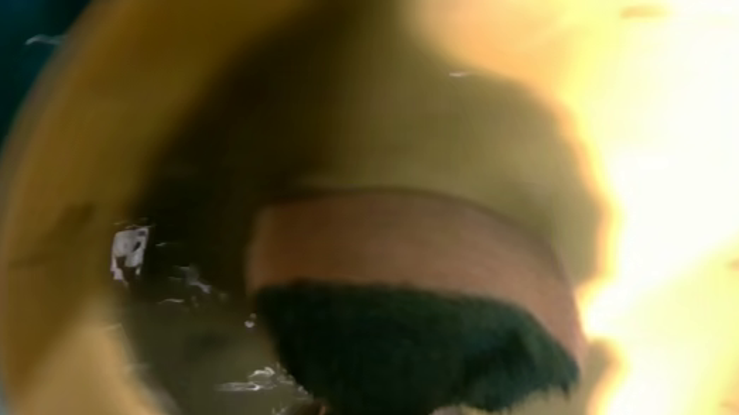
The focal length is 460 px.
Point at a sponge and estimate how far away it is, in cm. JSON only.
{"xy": [411, 325], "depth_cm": 7.8}
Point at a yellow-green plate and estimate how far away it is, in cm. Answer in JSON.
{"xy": [710, 168], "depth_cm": 8.0}
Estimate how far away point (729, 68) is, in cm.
7.2
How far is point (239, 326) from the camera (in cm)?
9.0
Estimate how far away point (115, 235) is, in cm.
7.9
